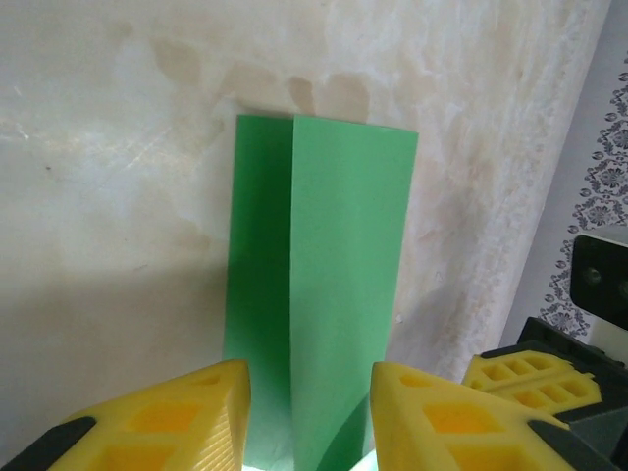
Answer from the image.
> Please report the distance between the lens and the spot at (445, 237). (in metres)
0.232
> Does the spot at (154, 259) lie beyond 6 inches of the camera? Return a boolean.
False
